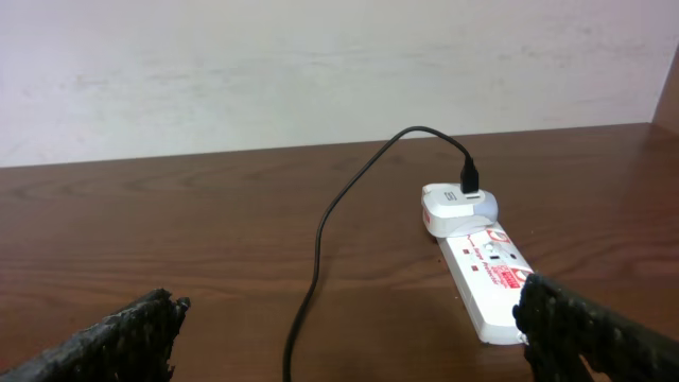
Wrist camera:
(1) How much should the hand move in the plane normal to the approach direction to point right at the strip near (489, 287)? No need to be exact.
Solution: right: 5 in and down: 5 in
